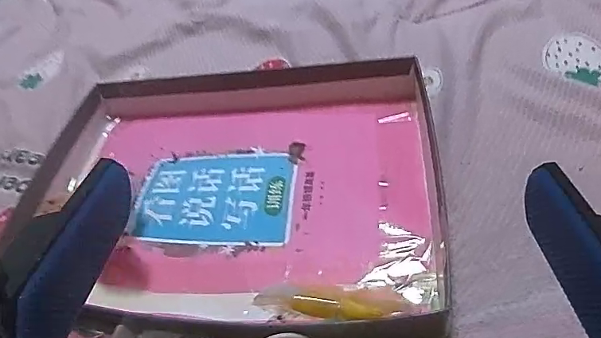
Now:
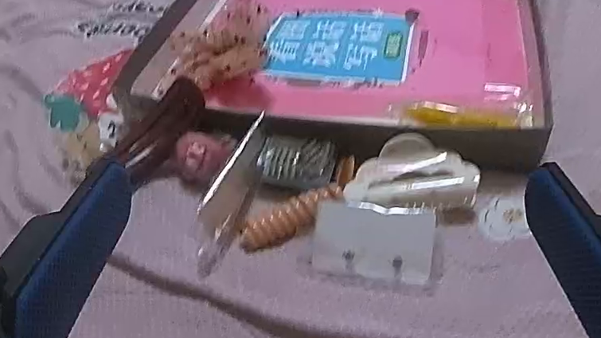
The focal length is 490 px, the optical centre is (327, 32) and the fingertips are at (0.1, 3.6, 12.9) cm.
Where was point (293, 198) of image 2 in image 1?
out of view
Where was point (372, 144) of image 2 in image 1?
out of view
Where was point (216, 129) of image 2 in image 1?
[91, 320]
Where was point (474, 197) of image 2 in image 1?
out of view
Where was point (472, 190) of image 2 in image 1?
out of view
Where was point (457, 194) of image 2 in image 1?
out of view
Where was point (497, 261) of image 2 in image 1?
out of view
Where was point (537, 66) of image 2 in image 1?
[436, 218]
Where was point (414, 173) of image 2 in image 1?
out of view
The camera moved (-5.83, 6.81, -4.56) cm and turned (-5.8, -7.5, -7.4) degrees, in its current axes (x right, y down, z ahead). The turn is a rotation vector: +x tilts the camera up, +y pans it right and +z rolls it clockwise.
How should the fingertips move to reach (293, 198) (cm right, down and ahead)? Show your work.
Match in image 1: out of view, so can't triangulate
Depth by eye ~ 27.2 cm
Right of the camera ~ -2.0 cm
Down from the camera ~ 9.7 cm
From the fingertips = (right, down, depth) - fingertips = (-2.0, 9.7, 27.2) - (0.1, 3.6, 12.9) = (-2.1, 6.1, 14.3) cm
Is that point where the fingertips would close? no
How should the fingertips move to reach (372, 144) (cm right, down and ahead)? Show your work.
Match in image 1: out of view, so can't triangulate
Depth by eye ~ 28.6 cm
Right of the camera ~ 2.7 cm
Down from the camera ~ 6.7 cm
From the fingertips = (right, down, depth) - fingertips = (2.7, 6.7, 28.6) - (0.1, 3.6, 12.9) = (2.6, 3.1, 15.7) cm
Is that point where the fingertips would close? no
